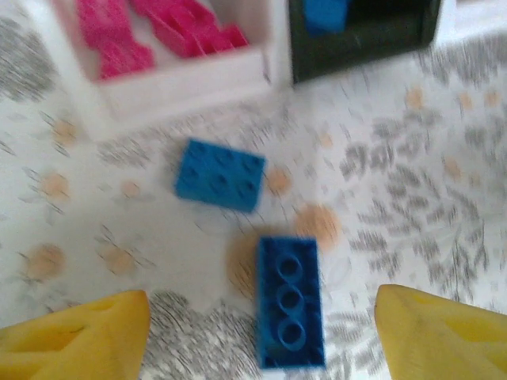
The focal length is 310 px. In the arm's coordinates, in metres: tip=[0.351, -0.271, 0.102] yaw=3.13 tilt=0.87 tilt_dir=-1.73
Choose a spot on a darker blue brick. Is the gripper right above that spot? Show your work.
Darker blue brick: pixel (289, 313)
Where the gripper would land: (235, 311)
Error right in the picture ≈ 0.025 m
Error up in the picture ≈ -0.002 m
Picture right, in the arm's axes = (cos(yaw), sin(yaw)) = (cos(3.13), sin(3.13)) = (-1.000, 0.012)
Picture up, in the arm's axes = (-sin(yaw), cos(yaw)) = (-0.012, -1.000)
Move = error right * picture right + error up * picture up = 0.025 * (-1.000, 0.012) + (-0.002) * (-0.012, -1.000) = (-0.025, 0.002) m
Target = tip + move = (0.351, -0.271) + (-0.025, 0.002) = (0.326, -0.269) m
Distance to move = sqrt((-0.025)^2 + 0.002^2) = 0.025 m
Lined up (within 0.02 m)? 0.025 >= 0.02, so no
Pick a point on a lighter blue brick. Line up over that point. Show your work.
Lighter blue brick: pixel (220, 174)
Where the gripper would land: (235, 311)
Error right in the picture ≈ -0.012 m
Error up in the picture ≈ 0.072 m
Picture right, in the arm's axes = (cos(yaw), sin(yaw)) = (cos(3.13), sin(3.13)) = (-1.000, 0.012)
Picture up, in the arm's axes = (-sin(yaw), cos(yaw)) = (-0.012, -1.000)
Move = error right * picture right + error up * picture up = -0.012 * (-1.000, 0.012) + 0.072 * (-0.012, -1.000) = (0.011, -0.072) m
Target = tip + move = (0.351, -0.271) + (0.011, -0.072) = (0.362, -0.343) m
Distance to move = sqrt(0.011^2 + (-0.072)^2) = 0.073 m
Lined up already (within 0.02 m)? 0.073 >= 0.02, so no
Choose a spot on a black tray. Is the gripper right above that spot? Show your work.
Black tray: pixel (364, 43)
Where the gripper would land: (235, 311)
Error right in the picture ≈ 0.081 m
Error up in the picture ≈ 0.169 m
Picture right, in the arm's axes = (cos(yaw), sin(yaw)) = (cos(3.13), sin(3.13)) = (-1.000, 0.012)
Picture up, in the arm's axes = (-sin(yaw), cos(yaw)) = (-0.012, -1.000)
Move = error right * picture right + error up * picture up = 0.081 * (-1.000, 0.012) + 0.169 * (-0.012, -1.000) = (-0.083, -0.168) m
Target = tip + move = (0.351, -0.271) + (-0.083, -0.168) = (0.268, -0.439) m
Distance to move = sqrt((-0.083)^2 + (-0.168)^2) = 0.187 m
Lined up (within 0.02 m)? 0.187 >= 0.02, so no
